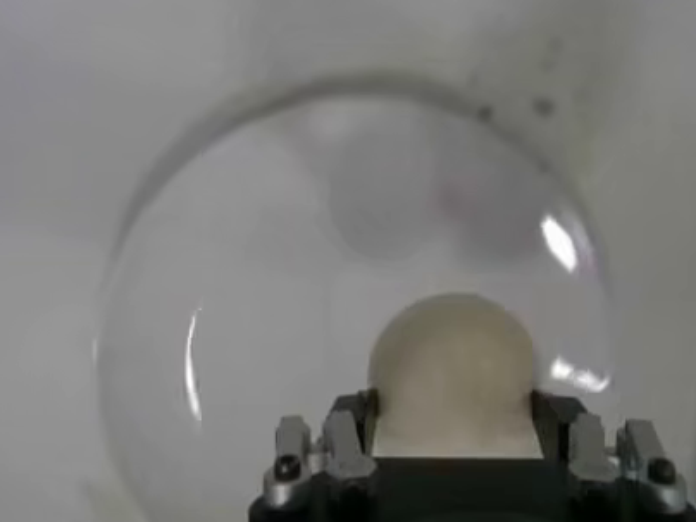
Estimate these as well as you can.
The spot at 176,183 and the plate at 217,298: distance in centimeters? Number only.
=> 6.4
Estimate the distance between the camera and the spot at 166,383. Give it in centimeters. Number only.
=> 32.6
Estimate depth: the spot at 176,183. Give it in centimeters. Number only.
=> 30.4
Give me the direct distance from the spot at 517,197 to the spot at 166,383. Give it in centimeters. Number only.
=> 22.5
